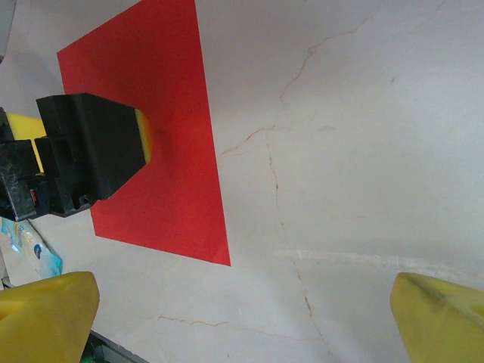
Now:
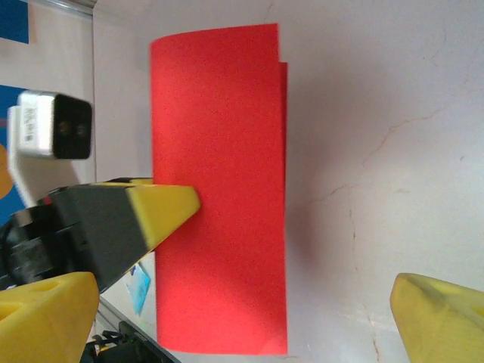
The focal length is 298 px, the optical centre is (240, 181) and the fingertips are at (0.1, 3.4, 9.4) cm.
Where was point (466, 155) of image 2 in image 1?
[397, 77]
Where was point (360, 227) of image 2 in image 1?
[282, 176]
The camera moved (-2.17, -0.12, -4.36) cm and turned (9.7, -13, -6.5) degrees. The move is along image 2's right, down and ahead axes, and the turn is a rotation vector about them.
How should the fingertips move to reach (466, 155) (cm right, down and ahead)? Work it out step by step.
Match in image 1: (397, 77)
Lens distortion: small
Without the rotation = (397, 77) rotated by (-9.7, 13, 6.5) degrees = (497, 143)
Shift in x = 497 − 466 = 31 px
Pixels from centre = 497 − 240 = 257 px
Depth = (focal length × move right − pixels from centre × move ahead) / shift = (298 × (-2.17) − 257 × (-4.36)) / 31 = (-646.66 − (-1120.52)) / 31 = 473.86 / 31 = 15.3 cm
Right of the camera ≈ 11.8 cm
Down from the camera ≈ -1.4 cm
From the fingertips = (right, down, depth) − fingertips = (11.8, -1.4, 15.3) − (0.1, 3.4, 9.4) = (11.7, -4.8, 5.9) cm
Is that point where the fingertips would close? no
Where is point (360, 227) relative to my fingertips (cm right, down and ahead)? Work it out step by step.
Match in image 1: (282, 176)
Lens distortion: small
Without the rotation = (282, 176) rotated by (-9.7, 13, 6.5) degrees = (353, 237)
Shift in y = 237 − 227 = 10 px
Pixels from centre = 237 − 181 = 56 px
Depth = (focal length × move down − pixels from centre × move ahead) / shift = (298 × (-0.12) − 56 × (-4.36)) / 10 = (-35.76 − (-244.16)) / 10 = 208.4 / 10 = 20.8 cm
Right of the camera = (x − centre x) × depth / focal length = (360 − 240) × 20.8 / 298 = 8.4 cm
Down from the camera = (y − centre y) × depth / focal length = (227 − 181) × 20.8 / 298 = 3.2 cm
From the fingertips = (right, down, depth) − fingertips = (8.4, 3.2, 20.8) − (0.1, 3.4, 9.4) = (8.3, -0.2, 11.4) cm
Is that point where the fingertips would close? no
